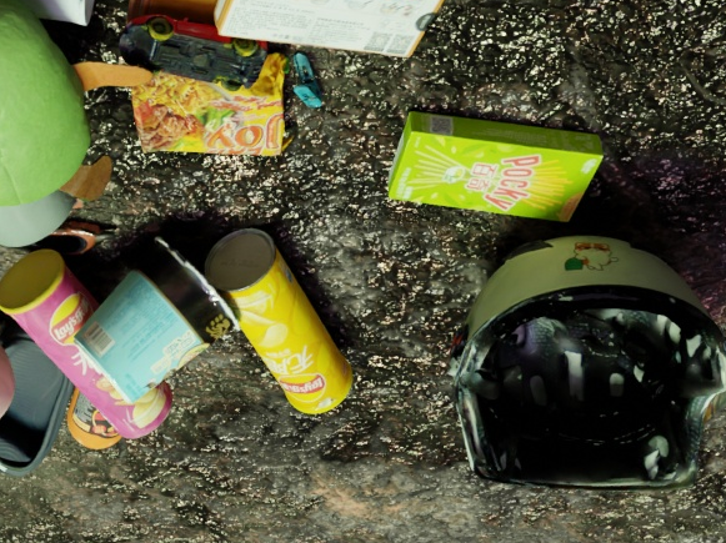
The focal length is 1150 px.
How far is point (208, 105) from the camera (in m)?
0.881
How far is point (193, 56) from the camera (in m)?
0.812
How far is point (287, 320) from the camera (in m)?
1.047
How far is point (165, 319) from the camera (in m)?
0.967
